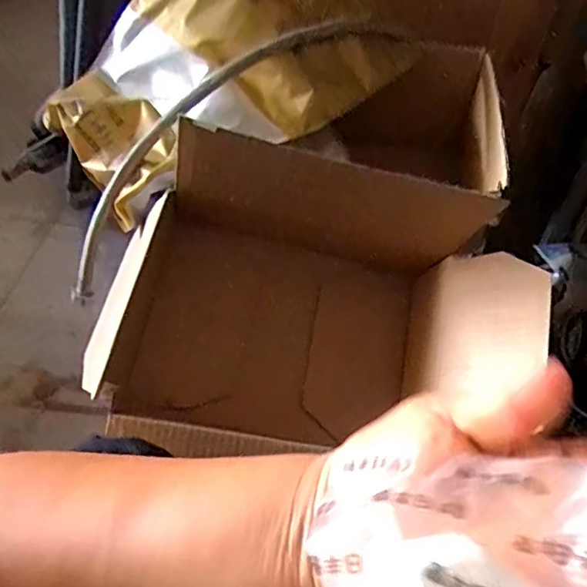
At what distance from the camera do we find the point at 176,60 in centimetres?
69.6

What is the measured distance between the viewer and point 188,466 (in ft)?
0.83

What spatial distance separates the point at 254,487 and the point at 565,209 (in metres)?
0.83

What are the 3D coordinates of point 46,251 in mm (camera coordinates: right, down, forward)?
(-526, -89, 1201)

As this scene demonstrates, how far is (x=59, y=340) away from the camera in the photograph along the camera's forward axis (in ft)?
3.82

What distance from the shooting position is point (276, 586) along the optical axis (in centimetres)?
21.4

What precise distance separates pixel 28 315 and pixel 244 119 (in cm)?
70.8

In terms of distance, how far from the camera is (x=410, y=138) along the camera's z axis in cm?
72.5

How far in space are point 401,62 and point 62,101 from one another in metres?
0.38

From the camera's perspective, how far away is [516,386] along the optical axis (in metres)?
0.46

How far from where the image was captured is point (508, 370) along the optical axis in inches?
18.07

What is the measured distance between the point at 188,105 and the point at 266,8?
17.9cm

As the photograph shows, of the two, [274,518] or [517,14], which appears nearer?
[274,518]

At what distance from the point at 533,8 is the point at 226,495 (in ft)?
2.43

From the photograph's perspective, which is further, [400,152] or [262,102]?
[400,152]

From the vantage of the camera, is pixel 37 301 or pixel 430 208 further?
pixel 37 301

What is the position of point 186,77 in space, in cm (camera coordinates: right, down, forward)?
(-13.8, -27.8, 72.5)

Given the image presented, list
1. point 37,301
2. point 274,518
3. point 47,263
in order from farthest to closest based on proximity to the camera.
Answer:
point 47,263, point 37,301, point 274,518

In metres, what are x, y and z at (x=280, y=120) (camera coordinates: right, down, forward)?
(-0.014, -0.188, 0.612)

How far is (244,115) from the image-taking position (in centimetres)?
60.1

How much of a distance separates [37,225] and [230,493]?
107.0cm

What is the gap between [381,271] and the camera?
0.61 meters

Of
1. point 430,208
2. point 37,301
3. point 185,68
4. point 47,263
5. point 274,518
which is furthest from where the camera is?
point 47,263
